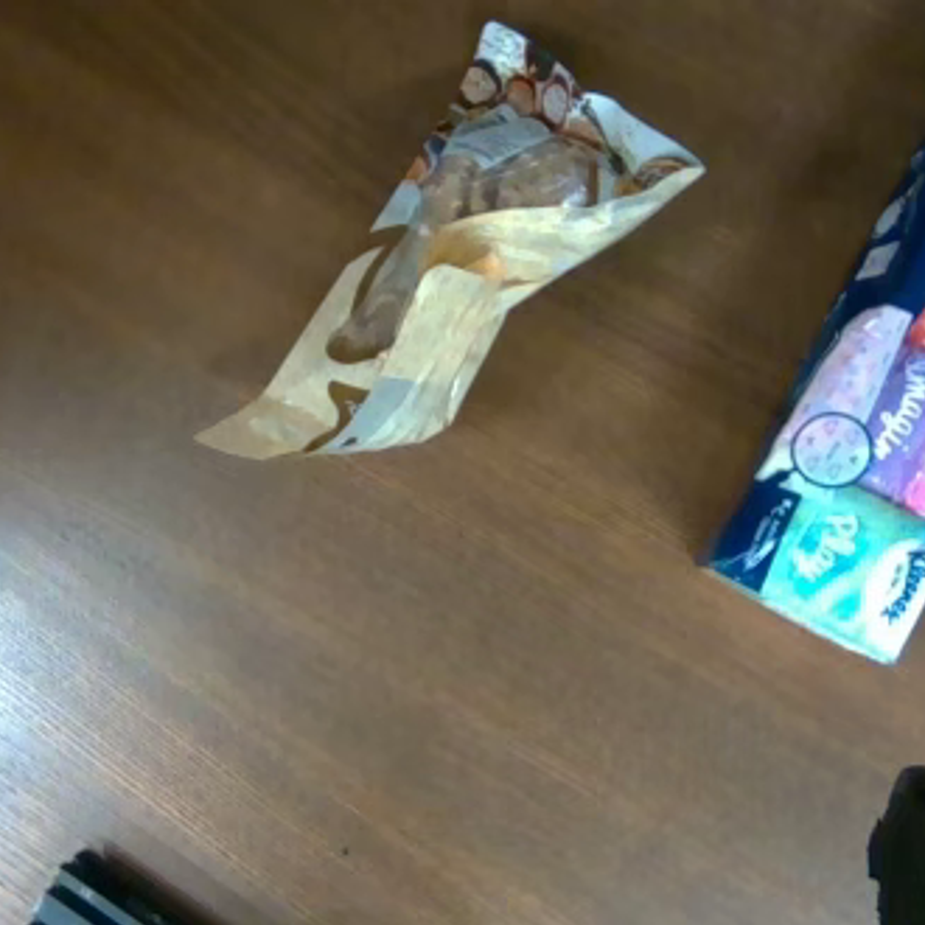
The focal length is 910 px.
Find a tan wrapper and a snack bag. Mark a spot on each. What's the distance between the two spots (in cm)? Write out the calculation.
Tan wrapper: at (382, 393), depth ≈ 32.7 cm
Snack bag: at (539, 177), depth ≈ 33.8 cm
Gap across the image ≈ 10.0 cm
Depth gap = 33.8 - 32.7 = 1.1 cm
Distance = √(gap across the image² + depth gap²) = √(10.0² + 1.1²) = 10.1 cm
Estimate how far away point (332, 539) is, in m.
0.41
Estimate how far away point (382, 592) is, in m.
0.41
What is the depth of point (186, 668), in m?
0.42
